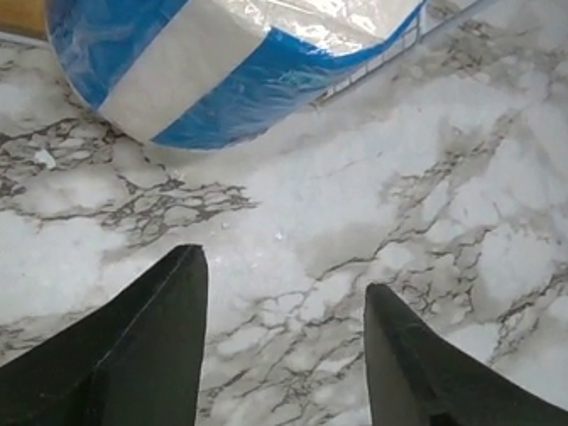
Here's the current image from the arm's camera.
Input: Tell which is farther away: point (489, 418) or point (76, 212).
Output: Point (76, 212) is farther.
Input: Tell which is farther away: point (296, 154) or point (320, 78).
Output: Point (296, 154) is farther.
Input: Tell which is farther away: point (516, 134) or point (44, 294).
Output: Point (516, 134) is farther.
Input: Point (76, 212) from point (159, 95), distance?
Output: 2.7in
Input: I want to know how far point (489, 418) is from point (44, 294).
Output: Roughly 8.2in in a straight line.
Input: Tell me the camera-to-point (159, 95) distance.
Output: I'd estimate 8.7in.
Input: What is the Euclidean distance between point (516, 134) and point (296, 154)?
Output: Roughly 6.5in.
